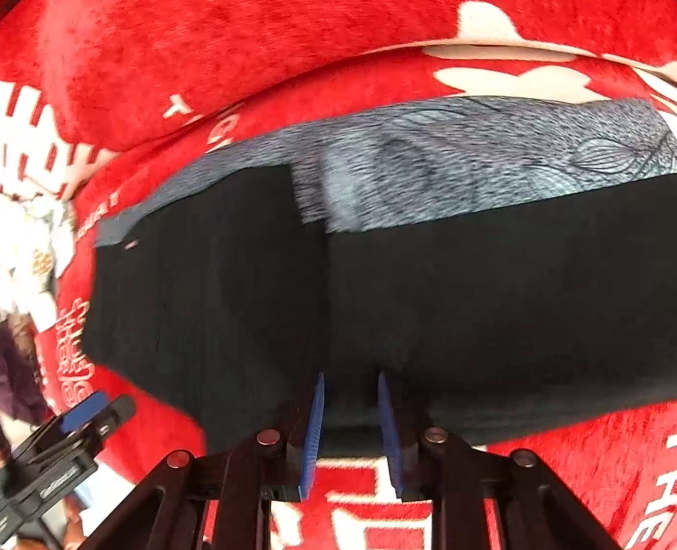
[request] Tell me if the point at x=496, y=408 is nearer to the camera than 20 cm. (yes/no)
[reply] yes
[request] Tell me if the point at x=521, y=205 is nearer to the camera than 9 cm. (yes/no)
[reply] no
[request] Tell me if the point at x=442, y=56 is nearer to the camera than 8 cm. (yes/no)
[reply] no
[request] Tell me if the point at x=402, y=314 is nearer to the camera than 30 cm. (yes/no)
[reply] yes
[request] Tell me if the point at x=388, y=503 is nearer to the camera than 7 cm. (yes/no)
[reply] no
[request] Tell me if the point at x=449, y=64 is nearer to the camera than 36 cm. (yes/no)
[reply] yes
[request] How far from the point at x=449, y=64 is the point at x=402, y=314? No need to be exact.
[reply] 18 cm
